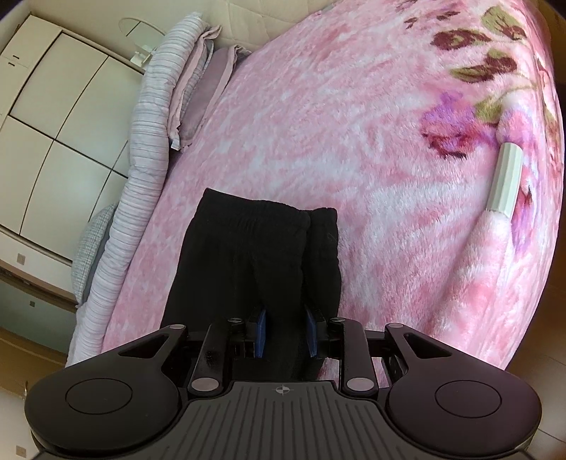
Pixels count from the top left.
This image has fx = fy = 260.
Input: Let me know the depth of point (323, 47).
Output: 13.8 in
Input: From the camera's point of view, is point (259, 196) or point (469, 292) farther away?
Output: point (259, 196)
Input: Tell me the distance between the pink floral blanket at (354, 134) and point (469, 292).
Output: 6.5 in
